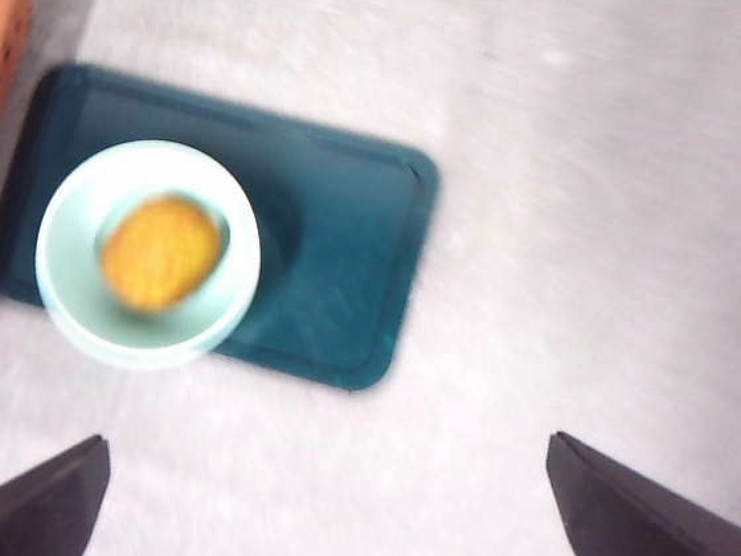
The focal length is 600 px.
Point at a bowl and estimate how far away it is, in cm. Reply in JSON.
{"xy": [113, 182], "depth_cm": 34.1}
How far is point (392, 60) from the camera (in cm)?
39.4
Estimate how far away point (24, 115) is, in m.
0.39
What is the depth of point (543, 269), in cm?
38.5
